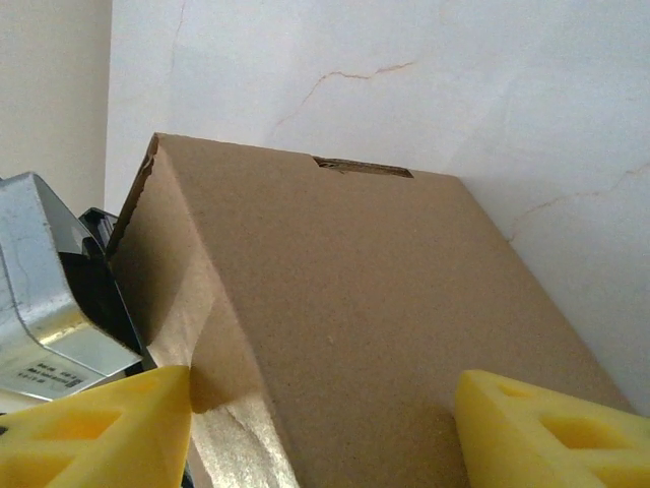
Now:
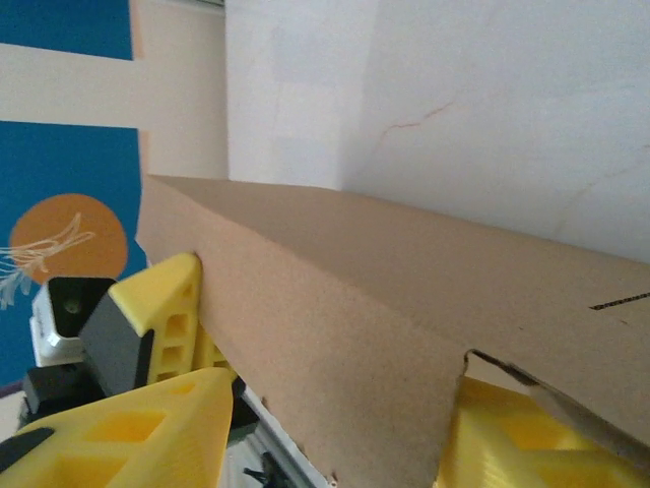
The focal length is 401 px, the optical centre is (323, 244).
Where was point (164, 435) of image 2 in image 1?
on the gripper
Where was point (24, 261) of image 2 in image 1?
out of view
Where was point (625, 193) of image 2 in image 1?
[590, 217]
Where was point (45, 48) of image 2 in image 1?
out of view
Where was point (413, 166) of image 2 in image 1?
[353, 127]
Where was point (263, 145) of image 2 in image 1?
[160, 54]
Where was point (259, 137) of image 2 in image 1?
[155, 42]
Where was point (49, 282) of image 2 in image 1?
moved
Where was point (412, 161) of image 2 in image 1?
[353, 121]
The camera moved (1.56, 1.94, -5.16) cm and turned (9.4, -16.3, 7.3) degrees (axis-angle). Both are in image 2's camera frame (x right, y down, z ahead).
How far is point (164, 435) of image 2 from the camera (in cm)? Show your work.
Same point in image 1: it moves with the camera, so can't triangulate
Estimated depth ≈ 6.2 cm
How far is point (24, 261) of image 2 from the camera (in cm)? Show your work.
Same point in image 1: out of view, so can't triangulate
Estimated depth ≈ 60.7 cm
